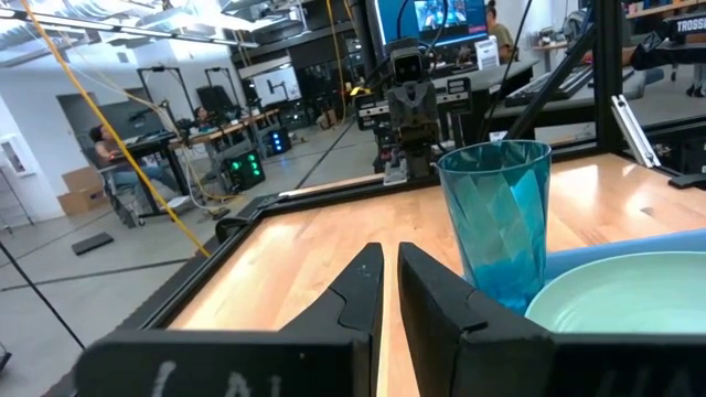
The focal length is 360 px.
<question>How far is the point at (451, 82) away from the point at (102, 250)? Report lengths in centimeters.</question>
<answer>The direct distance between the point at (451, 82) and the point at (102, 250) works out to 461.8 cm.</answer>
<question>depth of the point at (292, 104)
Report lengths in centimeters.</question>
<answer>In camera coordinates, the point at (292, 104) has a depth of 591.2 cm.</answer>
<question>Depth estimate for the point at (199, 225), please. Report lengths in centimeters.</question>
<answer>Looking through the camera, the point at (199, 225) is about 400.6 cm away.</answer>
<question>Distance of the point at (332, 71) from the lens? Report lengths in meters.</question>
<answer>The point at (332, 71) has a depth from the camera of 5.652 m.</answer>
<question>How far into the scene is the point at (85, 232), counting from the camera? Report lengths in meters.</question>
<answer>The point at (85, 232) sits 4.878 m from the camera.</answer>
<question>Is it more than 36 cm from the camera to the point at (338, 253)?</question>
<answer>Yes</answer>
